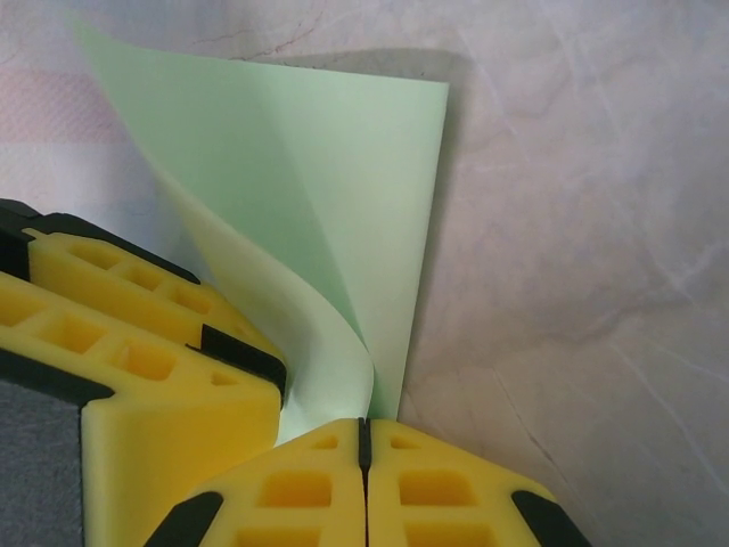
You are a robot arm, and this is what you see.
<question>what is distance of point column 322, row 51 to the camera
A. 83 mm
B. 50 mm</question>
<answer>A</answer>
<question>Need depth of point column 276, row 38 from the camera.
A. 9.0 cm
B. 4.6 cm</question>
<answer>A</answer>
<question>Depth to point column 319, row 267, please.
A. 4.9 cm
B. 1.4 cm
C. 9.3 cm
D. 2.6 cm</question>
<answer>C</answer>
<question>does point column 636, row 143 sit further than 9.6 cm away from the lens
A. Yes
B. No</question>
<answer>B</answer>
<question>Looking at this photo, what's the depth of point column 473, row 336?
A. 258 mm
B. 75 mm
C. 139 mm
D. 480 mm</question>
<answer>B</answer>
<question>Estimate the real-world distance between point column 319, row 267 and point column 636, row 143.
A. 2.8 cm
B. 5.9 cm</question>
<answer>B</answer>
